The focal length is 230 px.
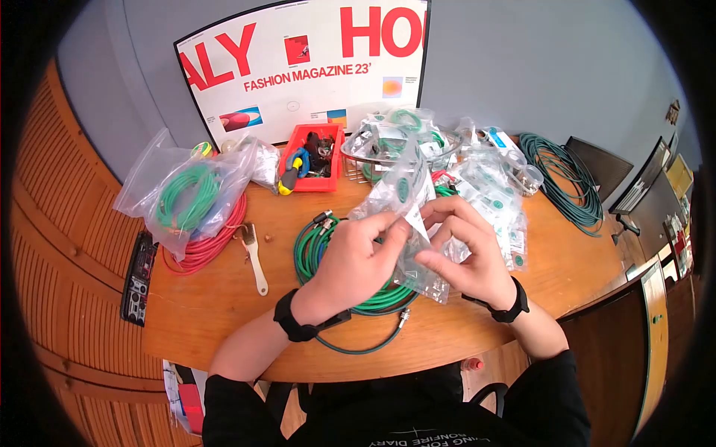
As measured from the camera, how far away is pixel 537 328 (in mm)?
227

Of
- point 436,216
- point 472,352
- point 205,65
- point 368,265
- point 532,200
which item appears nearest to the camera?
point 368,265

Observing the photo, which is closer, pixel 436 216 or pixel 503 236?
pixel 436 216

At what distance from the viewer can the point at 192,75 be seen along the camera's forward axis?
0.364 m

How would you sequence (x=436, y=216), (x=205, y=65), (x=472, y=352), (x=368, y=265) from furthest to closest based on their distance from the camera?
1. (x=205, y=65)
2. (x=472, y=352)
3. (x=436, y=216)
4. (x=368, y=265)

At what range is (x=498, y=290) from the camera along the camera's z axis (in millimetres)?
215

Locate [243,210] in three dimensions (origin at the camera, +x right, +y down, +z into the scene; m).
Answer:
(-0.254, -0.027, 0.461)

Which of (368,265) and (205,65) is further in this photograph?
(205,65)

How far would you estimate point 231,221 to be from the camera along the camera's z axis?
414 mm

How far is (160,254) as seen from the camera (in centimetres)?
42.4

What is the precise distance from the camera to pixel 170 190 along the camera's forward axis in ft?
1.256

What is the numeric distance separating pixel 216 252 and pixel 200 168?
0.189 meters

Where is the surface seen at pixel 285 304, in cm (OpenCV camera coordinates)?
(-7.9, 8.8, 22.7)

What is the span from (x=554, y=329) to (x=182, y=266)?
0.713 metres

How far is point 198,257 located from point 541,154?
104.6 cm

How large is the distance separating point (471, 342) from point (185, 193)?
62.5 cm

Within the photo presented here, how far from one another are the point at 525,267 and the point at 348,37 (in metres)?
0.631

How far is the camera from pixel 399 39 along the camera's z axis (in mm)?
390

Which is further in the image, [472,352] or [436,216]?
[472,352]

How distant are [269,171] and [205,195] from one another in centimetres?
16.8

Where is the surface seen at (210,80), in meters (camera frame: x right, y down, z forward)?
(-0.366, -0.351, 0.392)

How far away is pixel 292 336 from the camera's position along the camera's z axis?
222mm

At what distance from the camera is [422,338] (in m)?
0.333
